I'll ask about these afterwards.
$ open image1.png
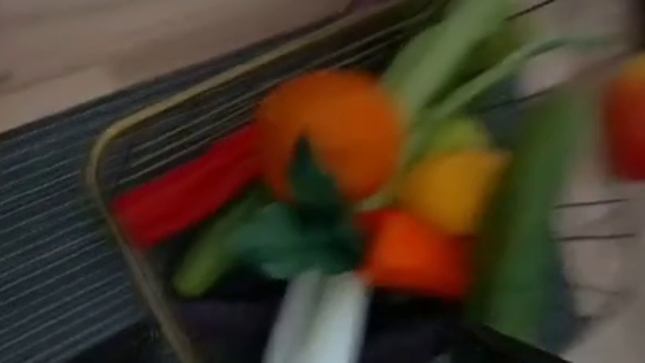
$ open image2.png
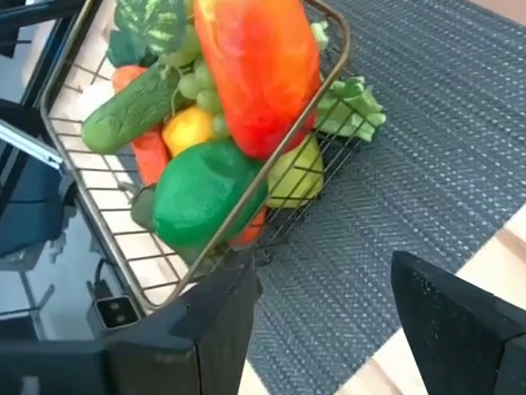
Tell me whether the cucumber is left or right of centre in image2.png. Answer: left
